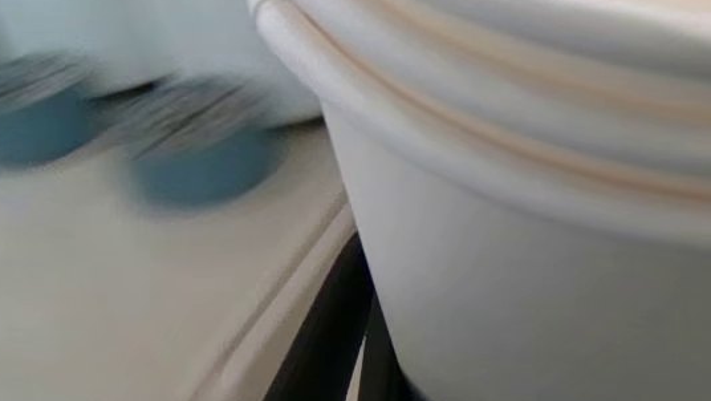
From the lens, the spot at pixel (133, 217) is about 69 centimetres away.
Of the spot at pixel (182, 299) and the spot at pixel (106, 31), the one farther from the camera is the spot at pixel (106, 31).
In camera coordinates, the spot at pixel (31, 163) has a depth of 78 centimetres.
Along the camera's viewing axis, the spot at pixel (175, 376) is 53 centimetres out.
